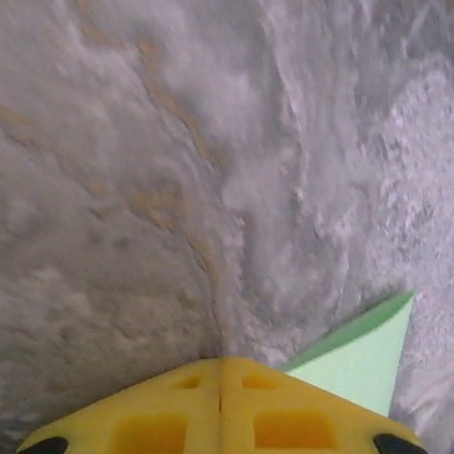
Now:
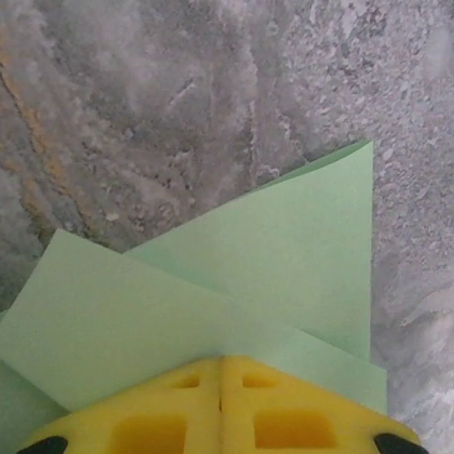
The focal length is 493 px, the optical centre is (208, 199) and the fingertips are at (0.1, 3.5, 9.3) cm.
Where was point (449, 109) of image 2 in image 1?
out of view
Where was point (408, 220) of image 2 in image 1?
[425, 339]
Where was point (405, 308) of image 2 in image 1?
[413, 400]
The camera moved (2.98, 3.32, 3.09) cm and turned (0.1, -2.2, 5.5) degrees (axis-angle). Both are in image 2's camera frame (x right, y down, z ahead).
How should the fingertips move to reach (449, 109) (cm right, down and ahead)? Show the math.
Same point in image 1: out of view, so can't triangulate
Depth ~ 12.4 cm
Right of the camera = (x - centre x) * depth / focal length = (449 - 208) * 12.4 / 493 = 6.1 cm
Down from the camera = (y - centre y) * depth / focal length = (109 - 199) * 12.4 / 493 = -2.3 cm
Offset = (right, down, depth) - fingertips = (6.1, -2.3, 12.4) - (0.1, 3.5, 9.3) = (6.0, -5.8, 3.1) cm
Between the fingers? no
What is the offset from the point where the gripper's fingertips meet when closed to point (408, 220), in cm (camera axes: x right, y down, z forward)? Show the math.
Same point in image 1: (425, 339)
Lens distortion: small
Corrected for the turn = (425, 339) rotated by (-0.1, 2.2, -5.5) degrees = (461, 320)
Parallax in y = 320 - 220 = 100 px
Pixels from centre = 320 - 199 = 121 px
Depth = (focal length * move down - pixels from centre * move ahead) / parallax = (493 * 3.32 - 121 * 3.09) / 100 = (1636.76 - 373.89) / 100 = 1262.87 / 100 = 12.6 cm
Right of the camera = (x - centre x) * depth / focal length = (408 - 208) * 12.6 / 493 = 5.1 cm
Down from the camera = (y - centre y) * depth / focal length = (220 - 199) * 12.6 / 493 = 0.5 cm
Offset = (right, down, depth) - fingertips = (5.1, 0.5, 12.6) - (0.1, 3.5, 9.3) = (5.0, -3.0, 3.3) cm
Between the fingers? no
